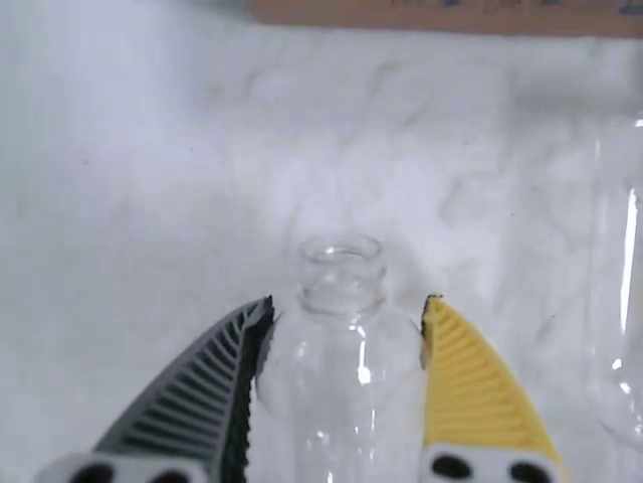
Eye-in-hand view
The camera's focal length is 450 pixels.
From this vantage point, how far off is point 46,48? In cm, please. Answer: It's roughly 15.1 cm from the lens.
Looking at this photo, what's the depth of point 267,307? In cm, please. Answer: Its depth is about 12.6 cm.
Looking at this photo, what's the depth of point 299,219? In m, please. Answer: Depth: 0.157 m.
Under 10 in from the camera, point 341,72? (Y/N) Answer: Y
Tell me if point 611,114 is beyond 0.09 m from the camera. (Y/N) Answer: Y
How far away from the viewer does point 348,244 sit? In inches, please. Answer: The depth is 6.2 in.
